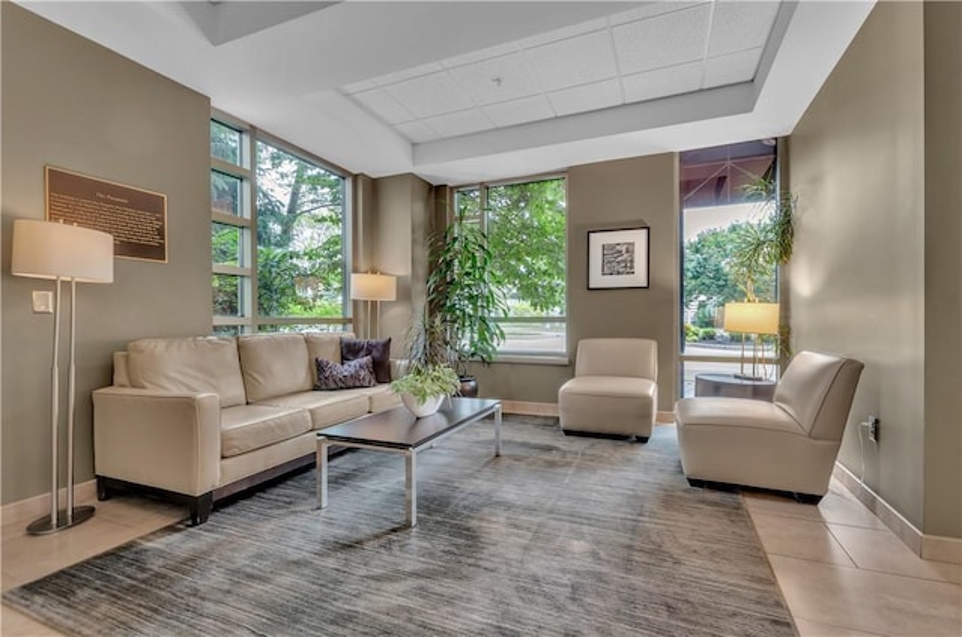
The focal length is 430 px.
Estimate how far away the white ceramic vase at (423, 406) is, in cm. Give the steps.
Endpoints: (401, 399), (445, 399)
Real size ≈ 28.1 cm
Size in pixels = 445 − 401 = 44 px
Distance from the camera = focal length × real size ÷ size in pixels = 430 × 28.1 ÷ 44 = 274.6 cm
